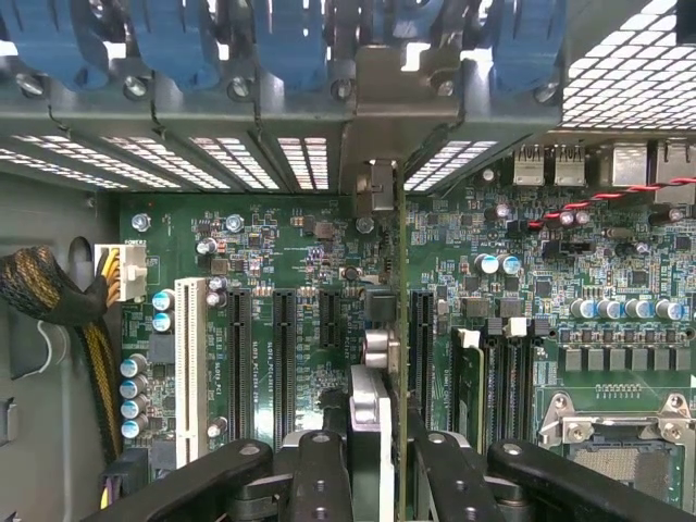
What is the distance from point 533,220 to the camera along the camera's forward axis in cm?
19.4

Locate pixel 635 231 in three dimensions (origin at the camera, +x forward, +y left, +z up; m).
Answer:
(0.198, -0.135, 0.017)

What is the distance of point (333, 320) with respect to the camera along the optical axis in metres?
0.192

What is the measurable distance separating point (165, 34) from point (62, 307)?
9.6 centimetres

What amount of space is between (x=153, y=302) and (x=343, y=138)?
5.03 inches

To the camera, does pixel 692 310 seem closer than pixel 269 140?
No

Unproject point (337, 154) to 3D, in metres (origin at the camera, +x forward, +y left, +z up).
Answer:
(0.117, 0.003, 0.030)

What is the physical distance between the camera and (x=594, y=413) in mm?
199

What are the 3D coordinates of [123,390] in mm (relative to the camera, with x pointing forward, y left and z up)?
(187, 98, -55)

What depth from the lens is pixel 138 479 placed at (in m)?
0.184

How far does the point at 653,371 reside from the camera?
0.656 feet

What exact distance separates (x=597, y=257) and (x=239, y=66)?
18.3 centimetres

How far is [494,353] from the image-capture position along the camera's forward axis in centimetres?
19.6

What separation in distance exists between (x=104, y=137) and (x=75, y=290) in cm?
6.1

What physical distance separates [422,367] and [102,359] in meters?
0.137

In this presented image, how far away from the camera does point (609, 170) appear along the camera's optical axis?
171 mm

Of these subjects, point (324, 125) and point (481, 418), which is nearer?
point (324, 125)

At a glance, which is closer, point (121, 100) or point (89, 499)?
point (121, 100)

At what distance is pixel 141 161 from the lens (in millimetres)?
127

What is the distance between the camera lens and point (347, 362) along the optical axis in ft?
0.643

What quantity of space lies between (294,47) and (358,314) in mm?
137
